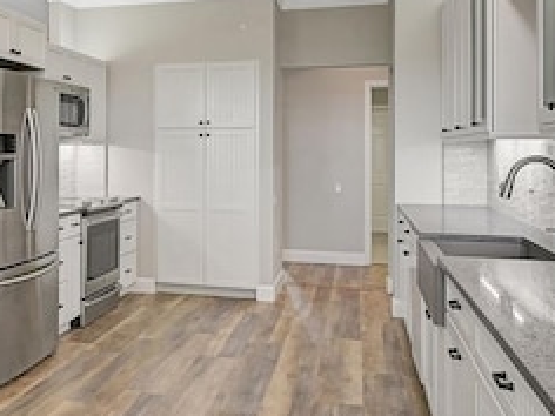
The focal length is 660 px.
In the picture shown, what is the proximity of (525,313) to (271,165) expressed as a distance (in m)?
4.15

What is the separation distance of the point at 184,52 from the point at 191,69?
176mm

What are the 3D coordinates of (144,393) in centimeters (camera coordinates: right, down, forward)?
(-73, 99, 358)

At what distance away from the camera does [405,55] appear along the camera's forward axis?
5364 mm

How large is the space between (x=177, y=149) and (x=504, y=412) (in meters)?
4.51

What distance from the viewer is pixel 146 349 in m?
4.35

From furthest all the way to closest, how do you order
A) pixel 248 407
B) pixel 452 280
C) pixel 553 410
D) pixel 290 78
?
pixel 290 78, pixel 248 407, pixel 452 280, pixel 553 410

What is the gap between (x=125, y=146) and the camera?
19.4ft

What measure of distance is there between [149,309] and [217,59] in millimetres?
2239

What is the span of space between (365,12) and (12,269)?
13.6ft

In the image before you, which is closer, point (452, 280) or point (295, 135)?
point (452, 280)

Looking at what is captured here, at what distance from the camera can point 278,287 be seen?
636 cm

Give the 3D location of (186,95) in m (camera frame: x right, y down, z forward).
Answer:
(-0.83, -1.02, 5.80)

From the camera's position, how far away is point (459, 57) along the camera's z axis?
419 centimetres

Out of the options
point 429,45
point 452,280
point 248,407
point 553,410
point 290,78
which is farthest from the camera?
point 290,78

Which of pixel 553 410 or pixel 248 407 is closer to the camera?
pixel 553 410

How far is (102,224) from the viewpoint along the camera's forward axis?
16.7ft

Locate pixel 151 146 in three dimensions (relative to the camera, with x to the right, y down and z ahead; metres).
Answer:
(-1.16, -0.56, 5.90)

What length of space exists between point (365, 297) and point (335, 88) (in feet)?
8.49

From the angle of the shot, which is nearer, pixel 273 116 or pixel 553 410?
pixel 553 410

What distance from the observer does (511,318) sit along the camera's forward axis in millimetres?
1805

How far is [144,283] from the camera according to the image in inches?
235

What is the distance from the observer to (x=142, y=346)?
4.40 meters
